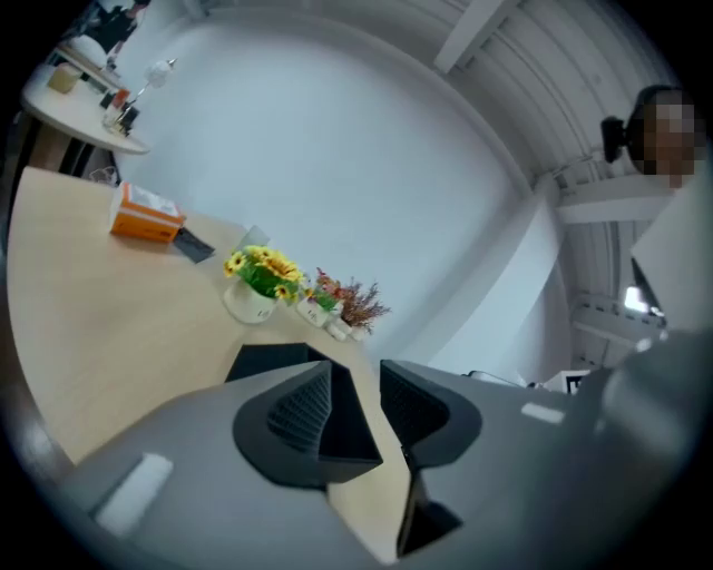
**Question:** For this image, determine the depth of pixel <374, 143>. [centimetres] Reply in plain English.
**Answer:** Pixel <374, 143> has a depth from the camera of 89 cm.

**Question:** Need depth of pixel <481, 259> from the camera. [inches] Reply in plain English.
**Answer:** From the viewpoint of this photo, pixel <481, 259> is 43 in away.

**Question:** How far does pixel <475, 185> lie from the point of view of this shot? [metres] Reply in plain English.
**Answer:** The camera is separated from pixel <475, 185> by 1.00 m.

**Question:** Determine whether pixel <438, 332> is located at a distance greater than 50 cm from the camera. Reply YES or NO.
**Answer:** YES

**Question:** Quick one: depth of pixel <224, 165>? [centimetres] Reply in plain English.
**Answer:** From where the picture was taken, pixel <224, 165> is about 80 cm away.

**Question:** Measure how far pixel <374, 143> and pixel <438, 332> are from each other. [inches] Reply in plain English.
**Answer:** The straight-line distance between pixel <374, 143> and pixel <438, 332> is 51 in.

